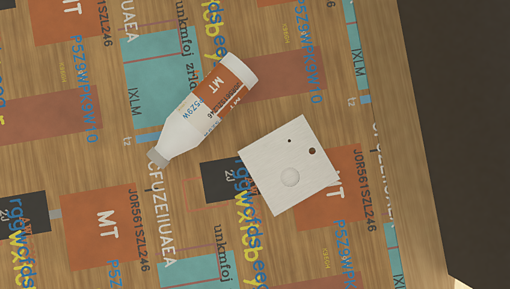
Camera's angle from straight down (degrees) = 2
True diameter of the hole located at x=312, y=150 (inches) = 0.4
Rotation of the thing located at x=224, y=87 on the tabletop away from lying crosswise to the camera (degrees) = 47
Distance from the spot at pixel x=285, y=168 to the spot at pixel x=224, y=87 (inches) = 5.5
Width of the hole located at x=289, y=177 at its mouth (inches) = 1.0
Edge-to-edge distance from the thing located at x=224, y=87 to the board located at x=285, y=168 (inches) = 1.8
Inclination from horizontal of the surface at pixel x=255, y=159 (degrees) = 0
